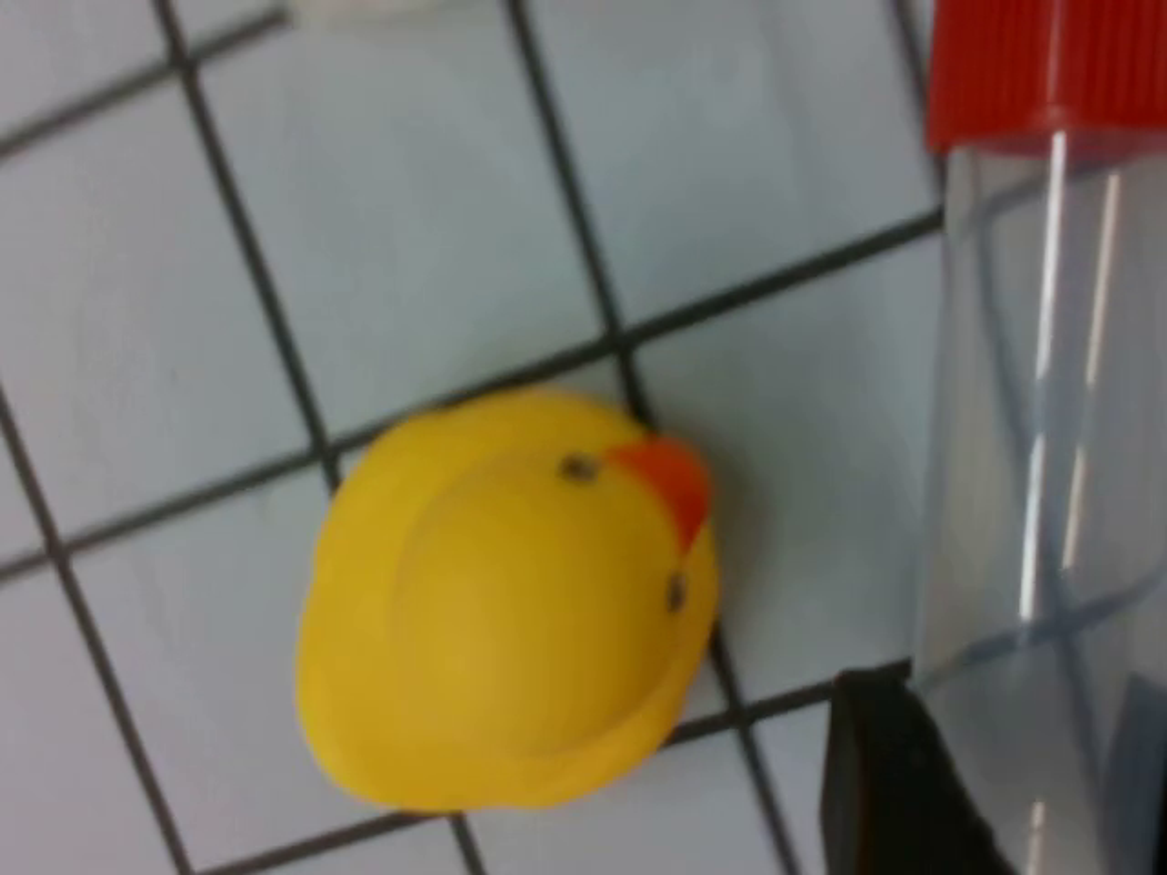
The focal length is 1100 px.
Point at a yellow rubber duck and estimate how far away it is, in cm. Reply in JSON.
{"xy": [513, 604], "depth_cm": 10.2}
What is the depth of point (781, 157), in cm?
13.4
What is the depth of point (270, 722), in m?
0.15
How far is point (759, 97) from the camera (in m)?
0.13
